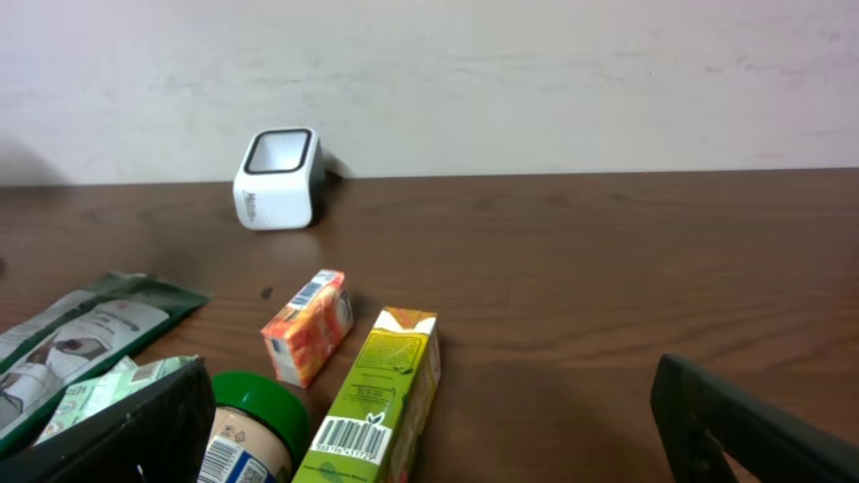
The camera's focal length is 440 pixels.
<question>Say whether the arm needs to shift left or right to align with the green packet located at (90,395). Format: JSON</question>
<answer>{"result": "left"}</answer>
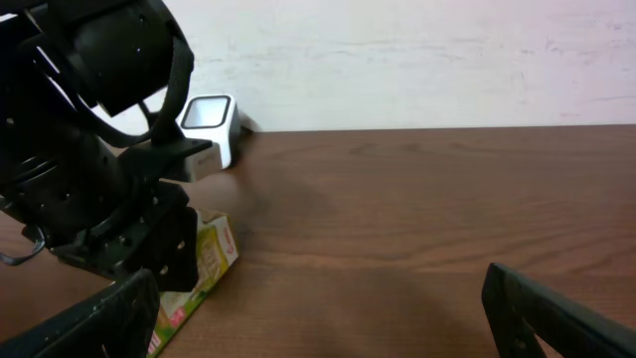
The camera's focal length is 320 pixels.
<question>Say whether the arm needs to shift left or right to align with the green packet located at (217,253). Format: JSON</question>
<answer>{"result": "left"}</answer>
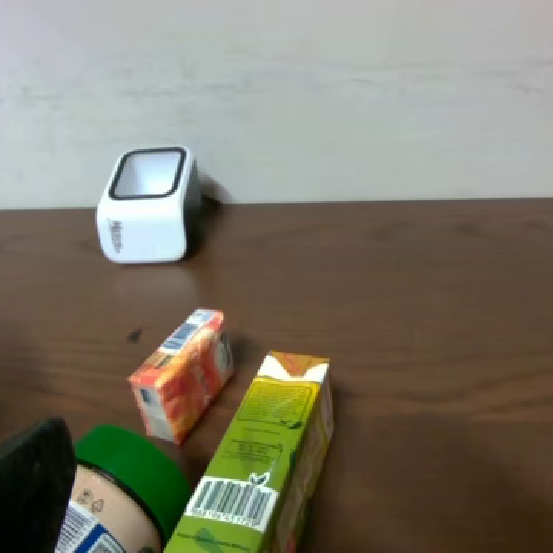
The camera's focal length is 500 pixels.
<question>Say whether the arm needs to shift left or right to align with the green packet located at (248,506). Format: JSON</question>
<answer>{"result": "left"}</answer>
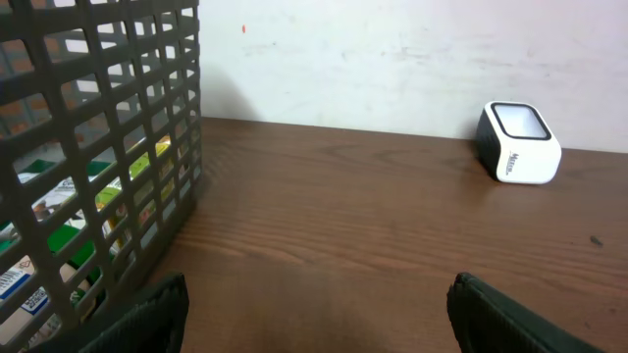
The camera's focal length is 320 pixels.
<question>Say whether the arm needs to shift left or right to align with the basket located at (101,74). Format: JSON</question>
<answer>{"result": "left"}</answer>
